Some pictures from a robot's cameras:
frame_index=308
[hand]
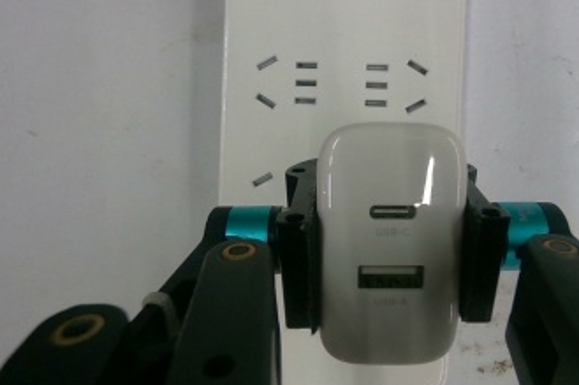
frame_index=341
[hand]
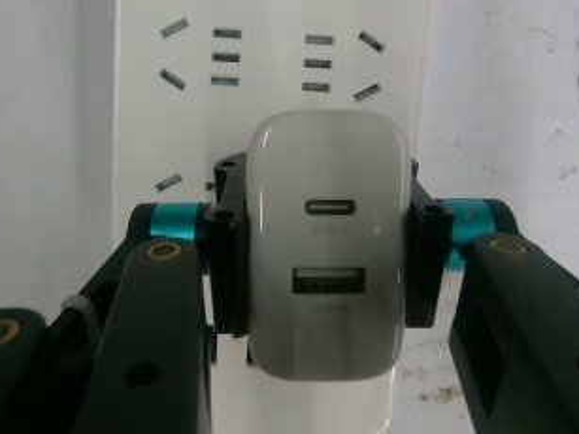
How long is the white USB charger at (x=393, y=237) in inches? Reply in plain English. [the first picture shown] Around 1.9 inches, longest side.
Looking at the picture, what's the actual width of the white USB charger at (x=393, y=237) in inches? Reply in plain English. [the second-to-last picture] Somewhere near 1.1 inches.
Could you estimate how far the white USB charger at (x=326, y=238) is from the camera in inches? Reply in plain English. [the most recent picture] That's 2.6 inches.
